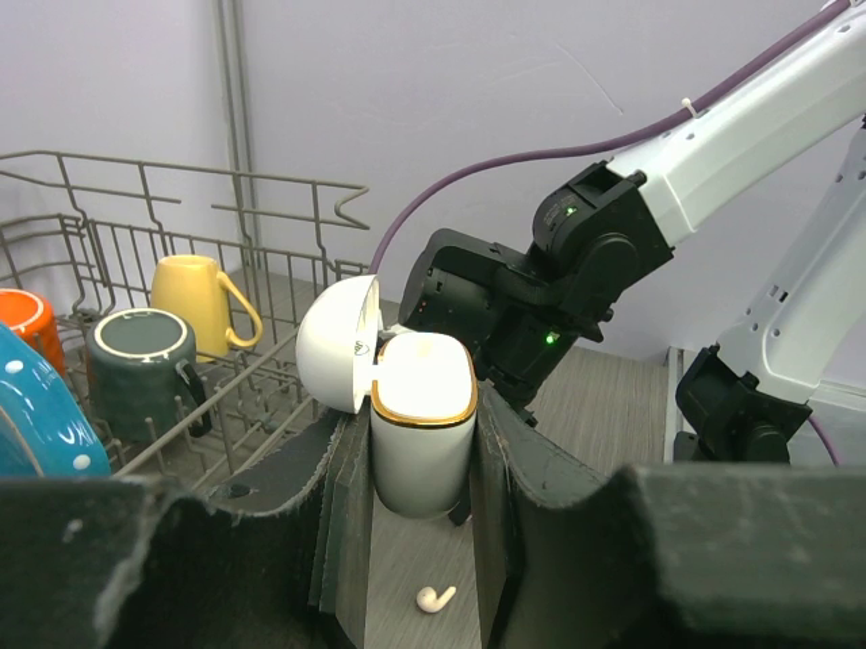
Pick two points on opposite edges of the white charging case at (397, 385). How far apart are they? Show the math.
Actual span ≈ 5.0 cm
Edge pixels: (331, 287), (462, 482)
Apparent span = sqrt((462 - 331)^2 + (482 - 287)^2) = 235 px
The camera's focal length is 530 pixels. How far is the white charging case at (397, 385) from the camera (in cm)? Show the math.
Depth = focal length * actual span / apparent span = 530 * 5.0 / 235 = 11.3 cm
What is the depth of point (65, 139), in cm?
63.5
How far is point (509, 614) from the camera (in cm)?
7.4
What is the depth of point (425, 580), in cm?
40.1
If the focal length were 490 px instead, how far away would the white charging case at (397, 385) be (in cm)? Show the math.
Depth = focal length * actual span / apparent span = 490 * 5.0 / 235 = 10.4 cm
